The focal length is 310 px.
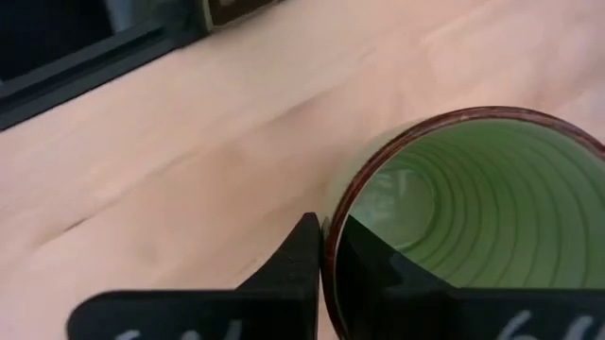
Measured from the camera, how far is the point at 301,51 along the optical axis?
6.79 inches

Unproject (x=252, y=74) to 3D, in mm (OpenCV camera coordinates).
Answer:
(-26, -53, 166)

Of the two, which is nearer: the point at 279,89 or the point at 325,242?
the point at 325,242

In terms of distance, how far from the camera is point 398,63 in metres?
0.19

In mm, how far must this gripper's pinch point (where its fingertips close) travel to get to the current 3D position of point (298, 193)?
66

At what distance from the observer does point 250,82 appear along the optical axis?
16.6 cm

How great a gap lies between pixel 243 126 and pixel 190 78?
0.118 ft

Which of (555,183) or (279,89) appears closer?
(555,183)

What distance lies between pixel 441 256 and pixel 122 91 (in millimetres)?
180

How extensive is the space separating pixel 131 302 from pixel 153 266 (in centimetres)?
13.8

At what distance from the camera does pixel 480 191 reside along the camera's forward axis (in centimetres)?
14.4

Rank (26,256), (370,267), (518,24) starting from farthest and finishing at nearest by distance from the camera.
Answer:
1. (518,24)
2. (26,256)
3. (370,267)

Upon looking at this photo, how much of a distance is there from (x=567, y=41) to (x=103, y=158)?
12.42 inches

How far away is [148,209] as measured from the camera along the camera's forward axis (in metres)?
0.15

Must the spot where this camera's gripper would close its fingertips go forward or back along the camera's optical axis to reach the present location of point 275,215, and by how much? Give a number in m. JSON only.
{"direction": "forward", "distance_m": 0.061}

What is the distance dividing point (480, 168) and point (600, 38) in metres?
0.20

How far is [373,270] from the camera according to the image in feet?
0.22

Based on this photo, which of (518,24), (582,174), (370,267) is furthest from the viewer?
(518,24)

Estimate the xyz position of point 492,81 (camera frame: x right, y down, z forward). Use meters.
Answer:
(0.131, -0.062, 0.207)

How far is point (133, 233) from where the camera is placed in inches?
6.01

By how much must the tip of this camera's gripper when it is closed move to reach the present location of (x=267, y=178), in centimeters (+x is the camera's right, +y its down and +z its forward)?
(-2.9, -1.5, 6.0)

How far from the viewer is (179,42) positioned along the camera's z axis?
0.510 feet

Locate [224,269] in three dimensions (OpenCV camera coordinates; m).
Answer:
(-0.041, 0.052, 0.164)

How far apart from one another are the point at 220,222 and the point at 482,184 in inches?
5.16

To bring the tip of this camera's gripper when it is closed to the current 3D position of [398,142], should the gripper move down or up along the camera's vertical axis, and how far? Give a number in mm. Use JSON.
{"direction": "up", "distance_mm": 27}

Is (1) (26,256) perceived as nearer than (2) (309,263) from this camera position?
No

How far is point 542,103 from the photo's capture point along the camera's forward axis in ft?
0.71
